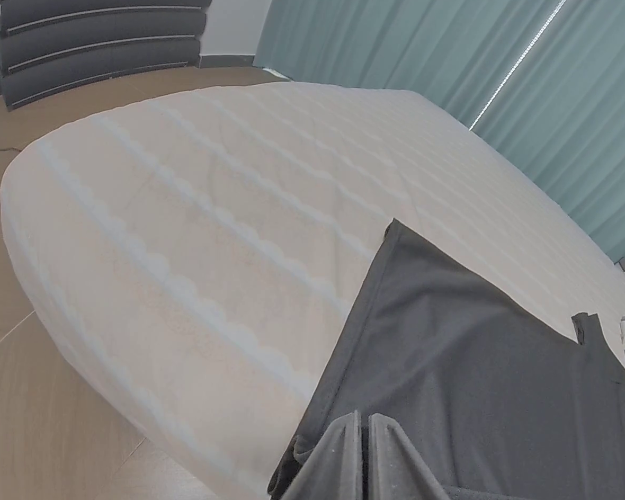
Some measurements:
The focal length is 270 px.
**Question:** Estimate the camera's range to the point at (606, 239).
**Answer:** 1.039 metres

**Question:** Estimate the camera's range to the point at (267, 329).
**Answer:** 0.196 metres

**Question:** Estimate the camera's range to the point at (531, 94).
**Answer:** 1.039 metres

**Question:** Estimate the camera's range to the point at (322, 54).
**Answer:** 1.729 metres

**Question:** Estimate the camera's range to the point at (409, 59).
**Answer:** 1.405 metres

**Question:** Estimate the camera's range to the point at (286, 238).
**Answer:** 0.261 metres

